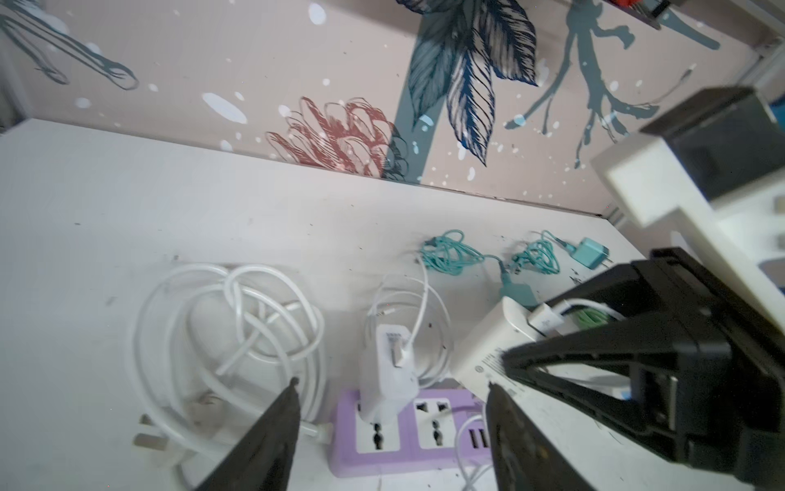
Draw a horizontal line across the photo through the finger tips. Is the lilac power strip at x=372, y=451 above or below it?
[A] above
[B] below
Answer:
B
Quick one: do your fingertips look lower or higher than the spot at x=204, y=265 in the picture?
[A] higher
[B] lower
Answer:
B
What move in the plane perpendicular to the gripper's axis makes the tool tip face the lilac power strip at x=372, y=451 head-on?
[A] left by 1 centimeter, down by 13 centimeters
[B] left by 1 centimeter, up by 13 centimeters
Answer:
A
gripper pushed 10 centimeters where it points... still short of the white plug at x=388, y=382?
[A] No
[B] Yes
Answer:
A
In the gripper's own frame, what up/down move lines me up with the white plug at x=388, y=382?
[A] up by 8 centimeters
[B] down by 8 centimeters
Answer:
B
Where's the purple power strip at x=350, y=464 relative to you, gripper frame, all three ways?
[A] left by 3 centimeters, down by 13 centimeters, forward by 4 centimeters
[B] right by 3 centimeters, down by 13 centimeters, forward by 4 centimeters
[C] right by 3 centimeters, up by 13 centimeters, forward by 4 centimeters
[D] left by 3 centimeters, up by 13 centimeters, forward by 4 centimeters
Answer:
A
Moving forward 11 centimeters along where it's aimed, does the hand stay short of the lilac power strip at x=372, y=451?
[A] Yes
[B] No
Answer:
B
